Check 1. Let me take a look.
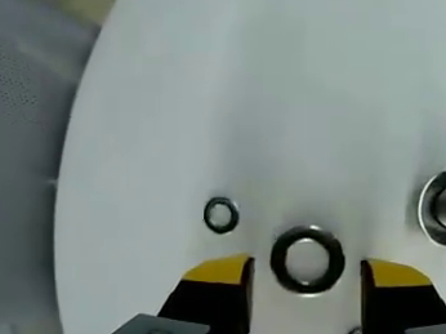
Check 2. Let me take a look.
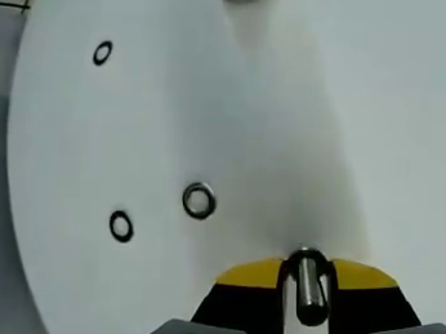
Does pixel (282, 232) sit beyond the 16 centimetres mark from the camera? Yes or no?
no
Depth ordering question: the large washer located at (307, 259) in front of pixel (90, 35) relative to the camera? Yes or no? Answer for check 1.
yes
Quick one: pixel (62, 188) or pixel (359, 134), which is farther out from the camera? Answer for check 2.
pixel (62, 188)
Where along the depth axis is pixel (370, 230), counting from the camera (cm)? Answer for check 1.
roughly 11.4 centimetres
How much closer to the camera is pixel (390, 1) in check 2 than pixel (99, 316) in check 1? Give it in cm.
3.4 centimetres
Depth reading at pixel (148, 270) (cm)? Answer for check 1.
roughly 14.8 centimetres
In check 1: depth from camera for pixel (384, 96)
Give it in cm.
roughly 12.0 centimetres
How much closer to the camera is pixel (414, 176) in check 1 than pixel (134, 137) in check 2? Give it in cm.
4.7 centimetres
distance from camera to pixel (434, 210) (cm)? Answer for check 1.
roughly 9.1 centimetres
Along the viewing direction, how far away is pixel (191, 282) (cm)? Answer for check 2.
roughly 14.0 centimetres
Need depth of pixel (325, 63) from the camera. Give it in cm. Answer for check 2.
roughly 13.1 centimetres
